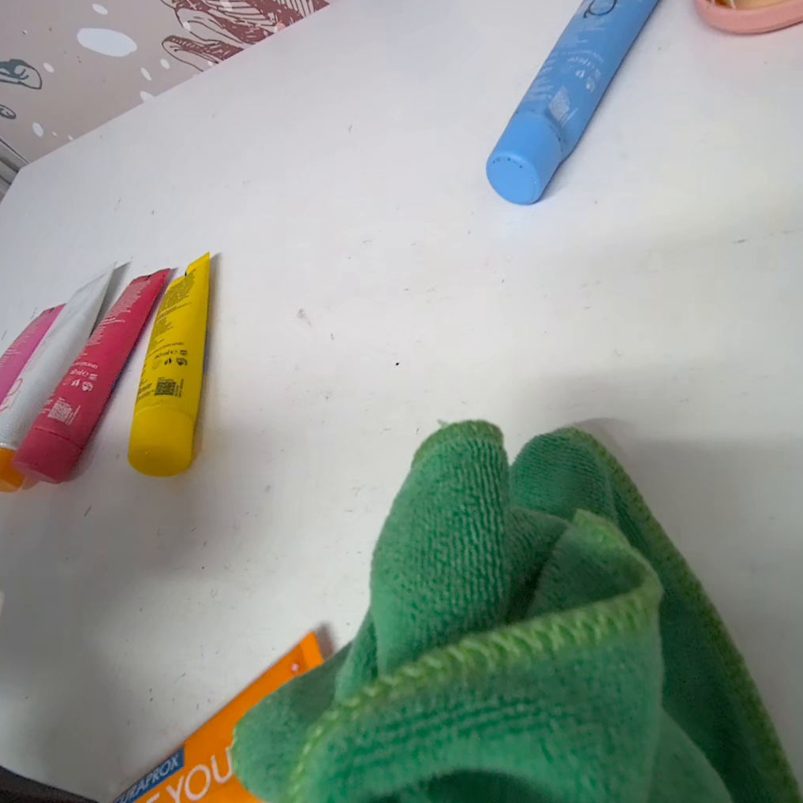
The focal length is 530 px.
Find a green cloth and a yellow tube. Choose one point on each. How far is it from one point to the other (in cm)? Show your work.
Green cloth: at (533, 735), depth ≈ 5.8 cm
Yellow tube: at (160, 455), depth ≈ 24.6 cm
Difference in the image plane ≈ 13.9 cm
Depth difference = 24.6 - 5.8 = 18.8 cm
Straight-line distance = √(difference in the image plane² + depth difference²) = √(13.9² + 18.8²) = 23.4 cm
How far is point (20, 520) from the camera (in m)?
0.306
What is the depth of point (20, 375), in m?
0.346
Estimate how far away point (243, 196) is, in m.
0.311
